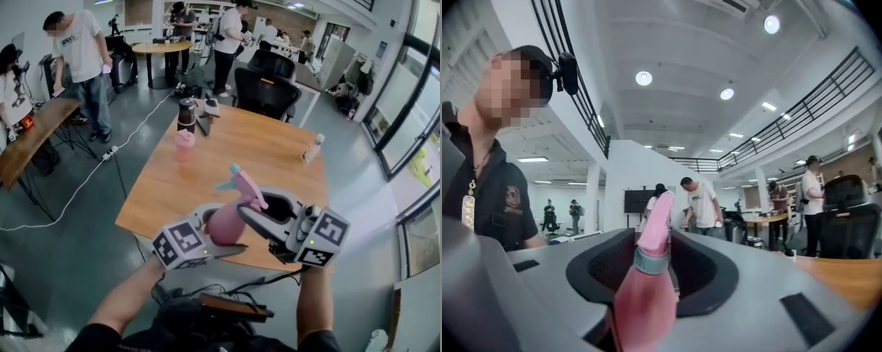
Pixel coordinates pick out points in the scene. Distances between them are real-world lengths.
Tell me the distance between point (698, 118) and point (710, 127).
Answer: Around 0.92 meters.
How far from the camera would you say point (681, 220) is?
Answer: Around 3.33 meters.
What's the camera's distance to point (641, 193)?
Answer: Around 3.25 meters.
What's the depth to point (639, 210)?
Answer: Around 3.10 meters.
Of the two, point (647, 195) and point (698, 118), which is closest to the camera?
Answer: Point (647, 195).
